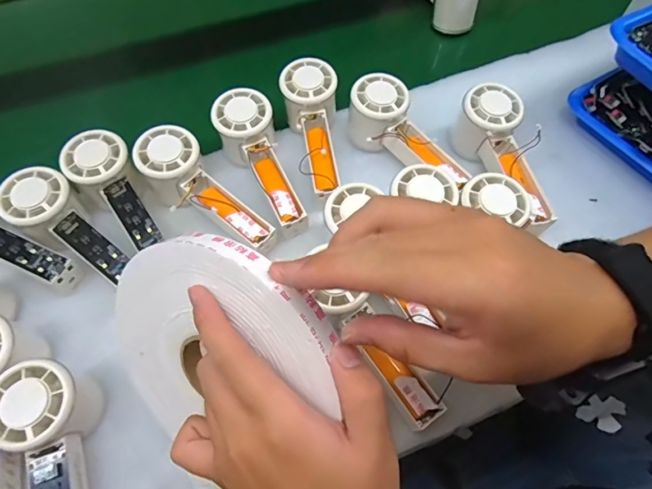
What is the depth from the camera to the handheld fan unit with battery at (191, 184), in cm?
40.9
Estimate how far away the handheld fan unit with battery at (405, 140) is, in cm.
43.0
